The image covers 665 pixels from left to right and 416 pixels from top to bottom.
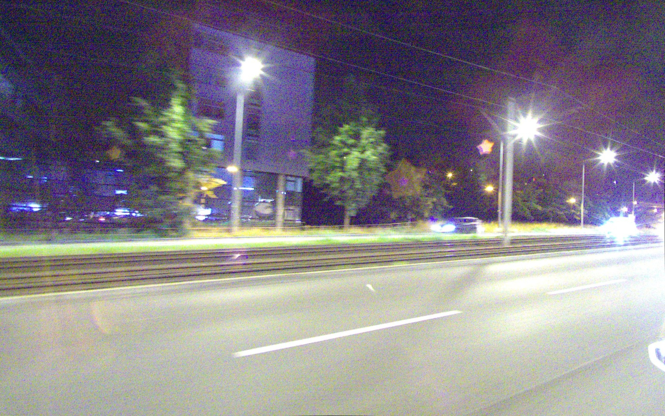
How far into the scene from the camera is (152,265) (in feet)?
26.6

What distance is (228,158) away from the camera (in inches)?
1465

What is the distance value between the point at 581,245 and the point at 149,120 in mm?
26483

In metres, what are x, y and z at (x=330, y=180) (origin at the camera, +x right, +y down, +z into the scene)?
(-0.37, -2.57, 30.30)

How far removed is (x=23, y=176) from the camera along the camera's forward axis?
3952cm

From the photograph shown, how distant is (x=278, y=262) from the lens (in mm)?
9536

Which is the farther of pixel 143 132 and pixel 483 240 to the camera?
pixel 143 132

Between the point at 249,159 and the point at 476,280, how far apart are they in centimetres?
3410

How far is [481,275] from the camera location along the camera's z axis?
8.00m

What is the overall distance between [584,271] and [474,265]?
8.73 ft

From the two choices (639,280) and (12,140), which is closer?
(639,280)

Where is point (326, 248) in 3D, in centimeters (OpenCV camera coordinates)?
(-32, 135, 1283)

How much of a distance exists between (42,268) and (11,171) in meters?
39.6

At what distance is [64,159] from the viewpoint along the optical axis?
141ft

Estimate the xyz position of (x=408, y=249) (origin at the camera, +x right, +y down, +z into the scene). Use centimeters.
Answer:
(265, 136, 1234)

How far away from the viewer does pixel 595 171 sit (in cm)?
7329

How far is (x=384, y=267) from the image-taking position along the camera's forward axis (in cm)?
845

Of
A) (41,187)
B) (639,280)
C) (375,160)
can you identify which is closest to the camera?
(639,280)

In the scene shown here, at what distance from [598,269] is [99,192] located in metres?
52.0

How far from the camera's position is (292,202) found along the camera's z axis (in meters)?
41.3

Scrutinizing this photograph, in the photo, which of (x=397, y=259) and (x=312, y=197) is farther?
(x=312, y=197)

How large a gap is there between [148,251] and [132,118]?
16418 millimetres

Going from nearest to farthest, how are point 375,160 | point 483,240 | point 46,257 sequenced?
point 46,257 → point 483,240 → point 375,160
